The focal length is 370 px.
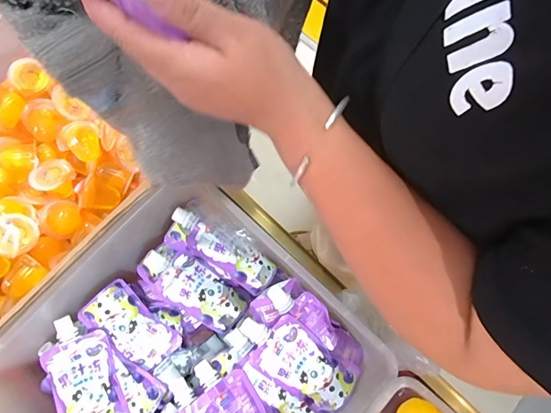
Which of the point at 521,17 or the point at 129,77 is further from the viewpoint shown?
the point at 129,77

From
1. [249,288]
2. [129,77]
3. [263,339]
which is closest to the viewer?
[129,77]

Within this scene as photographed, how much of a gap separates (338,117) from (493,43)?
0.085 metres

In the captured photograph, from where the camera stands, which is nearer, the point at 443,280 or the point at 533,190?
the point at 533,190

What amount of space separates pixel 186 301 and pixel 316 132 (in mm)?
281

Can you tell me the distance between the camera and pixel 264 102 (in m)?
0.207

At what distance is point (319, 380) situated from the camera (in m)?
0.366

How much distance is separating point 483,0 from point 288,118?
0.105 meters

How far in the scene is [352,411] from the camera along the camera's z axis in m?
0.344

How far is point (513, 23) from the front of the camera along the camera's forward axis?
0.149 meters

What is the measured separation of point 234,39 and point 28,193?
38.8cm

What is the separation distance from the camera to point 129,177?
45.4cm

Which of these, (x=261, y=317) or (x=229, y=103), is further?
(x=261, y=317)

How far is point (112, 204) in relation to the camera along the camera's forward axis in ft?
1.478

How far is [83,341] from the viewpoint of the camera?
0.390m

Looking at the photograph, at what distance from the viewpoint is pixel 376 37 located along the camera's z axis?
8.77 inches

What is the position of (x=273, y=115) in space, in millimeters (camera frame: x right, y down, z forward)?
(-1, -52, 210)

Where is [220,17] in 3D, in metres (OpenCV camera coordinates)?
(-0.028, -0.097, 0.186)

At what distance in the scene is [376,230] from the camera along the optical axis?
0.713ft

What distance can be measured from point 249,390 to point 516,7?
0.376m

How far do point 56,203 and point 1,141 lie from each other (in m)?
0.109

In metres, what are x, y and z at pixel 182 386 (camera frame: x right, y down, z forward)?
(-0.097, 0.189, 0.383)

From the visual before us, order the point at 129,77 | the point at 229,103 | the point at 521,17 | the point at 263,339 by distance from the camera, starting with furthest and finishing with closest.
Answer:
the point at 263,339 > the point at 129,77 > the point at 229,103 > the point at 521,17
